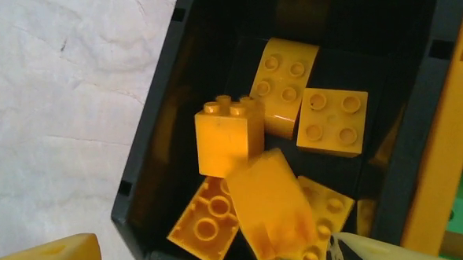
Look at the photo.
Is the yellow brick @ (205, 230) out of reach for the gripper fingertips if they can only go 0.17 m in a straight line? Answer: no
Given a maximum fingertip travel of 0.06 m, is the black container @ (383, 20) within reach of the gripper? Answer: no
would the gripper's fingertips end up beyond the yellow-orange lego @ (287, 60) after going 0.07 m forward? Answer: no
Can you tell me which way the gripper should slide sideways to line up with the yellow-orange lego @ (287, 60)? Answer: right
